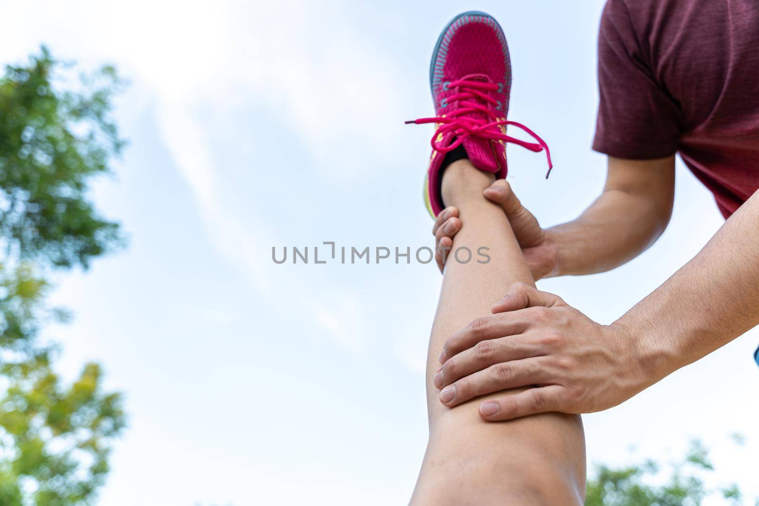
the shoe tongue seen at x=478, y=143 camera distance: 76.7 centimeters
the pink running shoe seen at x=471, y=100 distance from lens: 81.8 centimeters
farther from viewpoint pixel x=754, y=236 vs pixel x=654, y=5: pixel x=654, y=5
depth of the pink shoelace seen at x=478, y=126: 77.2 centimeters
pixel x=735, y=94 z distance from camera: 73.7 centimeters
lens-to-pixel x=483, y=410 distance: 51.4 centimeters
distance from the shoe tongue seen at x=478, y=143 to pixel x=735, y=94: 25.8 centimeters
